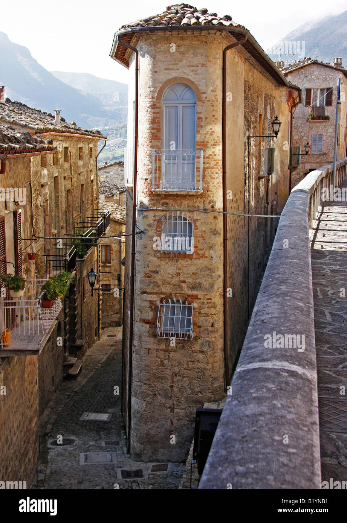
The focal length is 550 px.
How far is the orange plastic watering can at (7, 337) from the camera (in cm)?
1039.8
